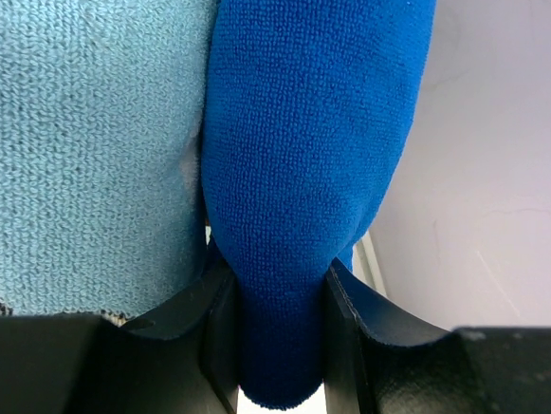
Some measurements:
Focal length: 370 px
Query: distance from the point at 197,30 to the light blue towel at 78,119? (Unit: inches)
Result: I get 1.5 inches.
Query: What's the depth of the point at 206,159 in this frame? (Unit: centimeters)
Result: 10.8 centimeters or so.
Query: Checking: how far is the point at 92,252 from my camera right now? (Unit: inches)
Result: Depth: 3.8 inches.
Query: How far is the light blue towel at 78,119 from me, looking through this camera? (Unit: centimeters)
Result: It's about 8.5 centimeters away.
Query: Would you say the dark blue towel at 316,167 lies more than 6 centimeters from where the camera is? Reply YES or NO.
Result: YES.
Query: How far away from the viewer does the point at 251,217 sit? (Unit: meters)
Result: It's about 0.103 meters away.
